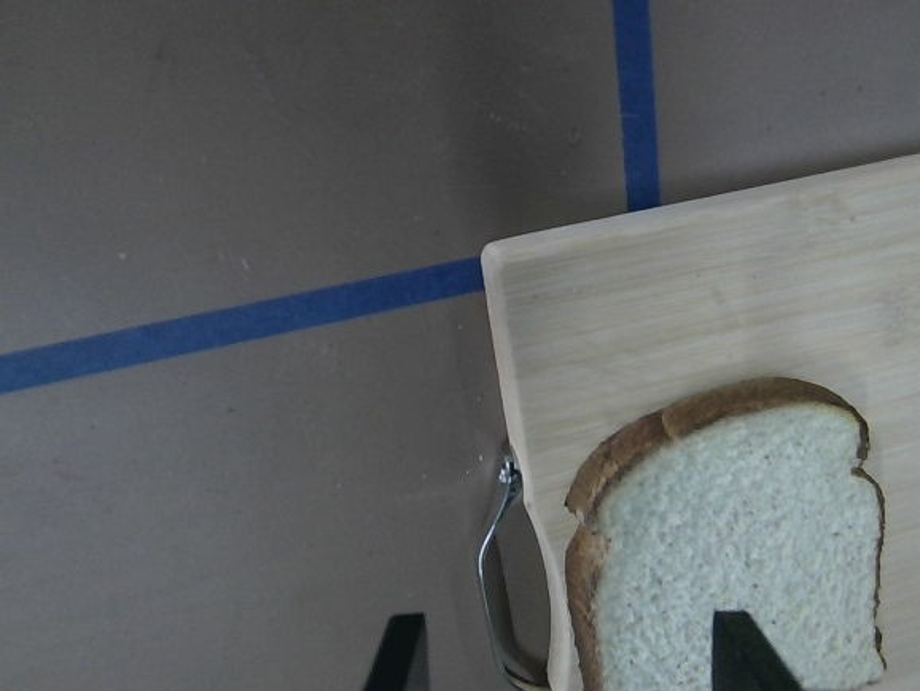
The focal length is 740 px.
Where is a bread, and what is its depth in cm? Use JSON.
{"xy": [734, 500], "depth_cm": 22.7}
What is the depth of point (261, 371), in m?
0.201
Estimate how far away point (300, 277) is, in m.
0.194
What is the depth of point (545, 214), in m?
0.202
